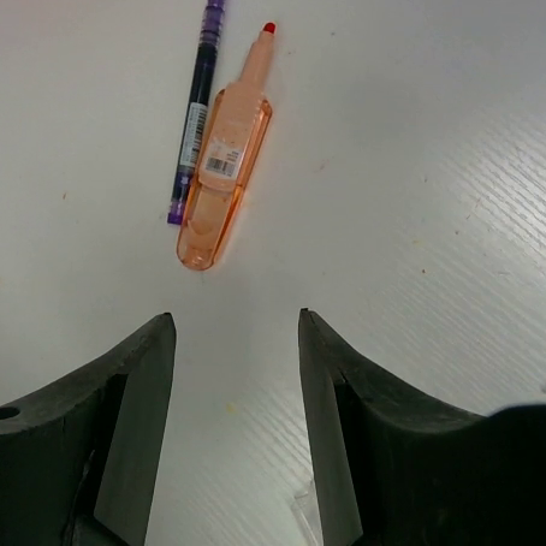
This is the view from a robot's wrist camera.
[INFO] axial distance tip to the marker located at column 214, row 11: 14.7cm.
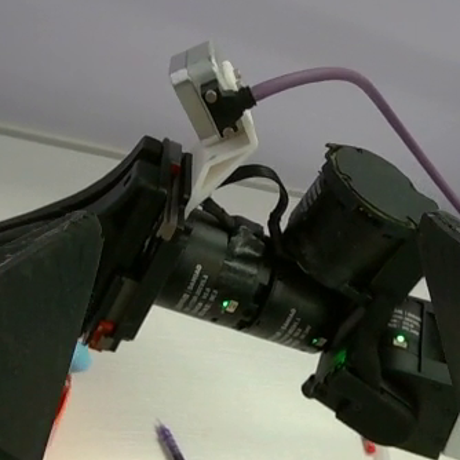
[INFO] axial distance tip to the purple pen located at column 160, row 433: 3.3cm.
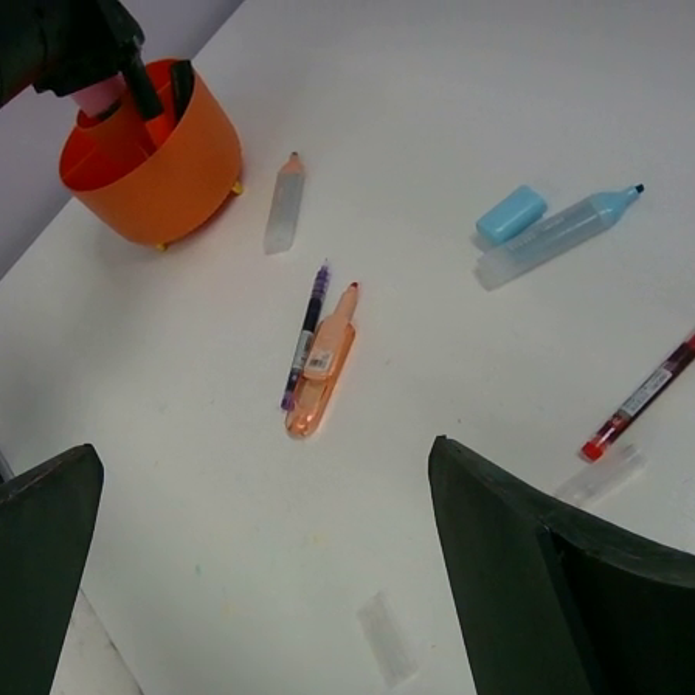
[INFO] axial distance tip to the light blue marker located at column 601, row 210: 22.4cm.
